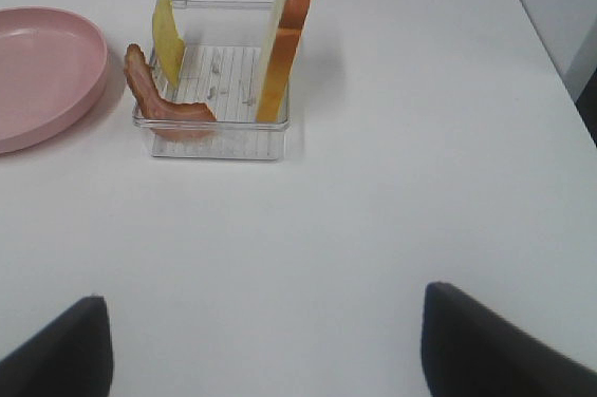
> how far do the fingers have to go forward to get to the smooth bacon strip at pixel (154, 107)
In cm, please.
34.5 cm
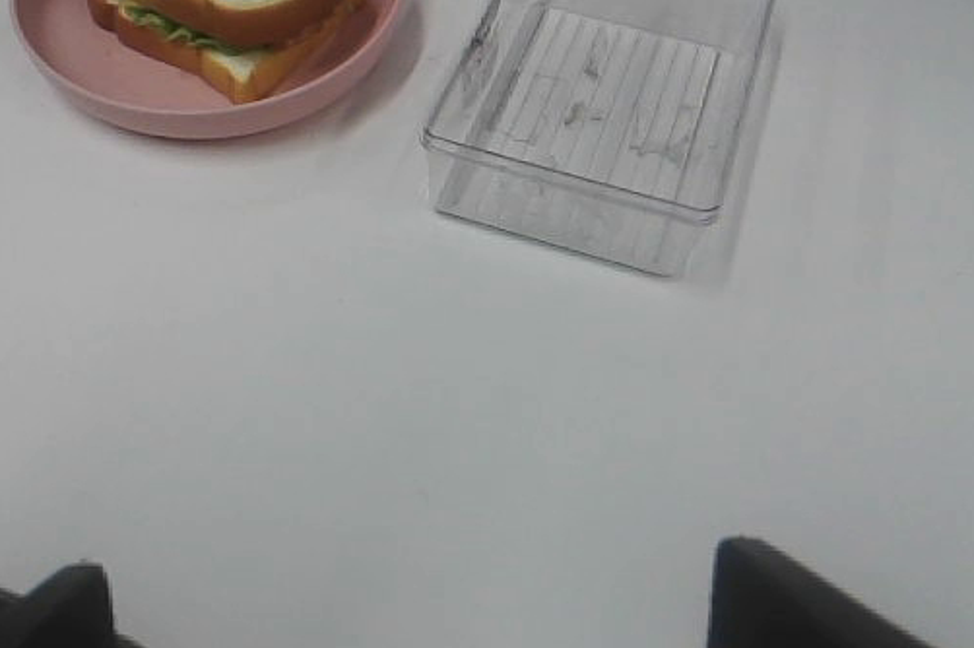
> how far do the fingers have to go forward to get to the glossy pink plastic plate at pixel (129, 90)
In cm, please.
41.5 cm
